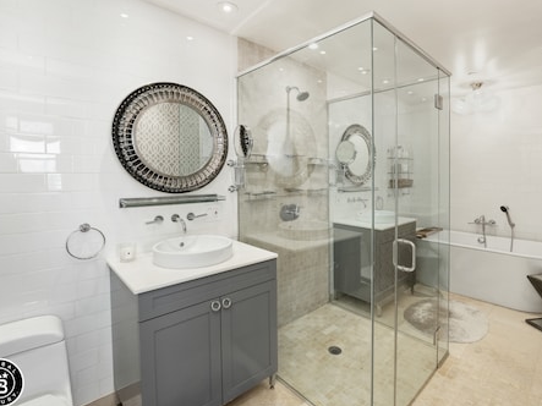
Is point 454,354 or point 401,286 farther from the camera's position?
point 454,354

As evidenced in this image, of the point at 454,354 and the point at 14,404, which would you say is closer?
the point at 14,404

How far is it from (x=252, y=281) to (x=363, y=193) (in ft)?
2.90

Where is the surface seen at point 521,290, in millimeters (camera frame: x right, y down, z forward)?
(2616, 906, 2839)

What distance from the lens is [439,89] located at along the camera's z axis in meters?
2.15

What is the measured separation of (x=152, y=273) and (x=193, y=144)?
3.20 ft

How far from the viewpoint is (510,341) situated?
2.38m

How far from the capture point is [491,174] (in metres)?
3.79

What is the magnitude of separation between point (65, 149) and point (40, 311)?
907 mm

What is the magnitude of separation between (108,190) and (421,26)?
254 centimetres

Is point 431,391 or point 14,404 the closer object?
point 14,404

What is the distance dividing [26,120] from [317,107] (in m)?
1.86

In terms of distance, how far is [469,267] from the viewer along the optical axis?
323 cm

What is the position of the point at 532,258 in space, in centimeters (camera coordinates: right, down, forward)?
(268, 57, 278)

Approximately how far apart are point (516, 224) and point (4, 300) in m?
5.02

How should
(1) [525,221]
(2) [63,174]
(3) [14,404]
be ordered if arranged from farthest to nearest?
(1) [525,221], (2) [63,174], (3) [14,404]

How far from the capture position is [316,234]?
2519 millimetres

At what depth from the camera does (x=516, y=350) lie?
2.27 meters

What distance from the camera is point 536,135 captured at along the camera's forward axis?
11.2 feet

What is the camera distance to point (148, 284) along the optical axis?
59.2 inches

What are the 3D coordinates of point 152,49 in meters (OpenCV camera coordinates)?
(-0.78, -1.04, 2.05)

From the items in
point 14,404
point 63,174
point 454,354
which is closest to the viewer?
point 14,404

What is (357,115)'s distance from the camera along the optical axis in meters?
1.93
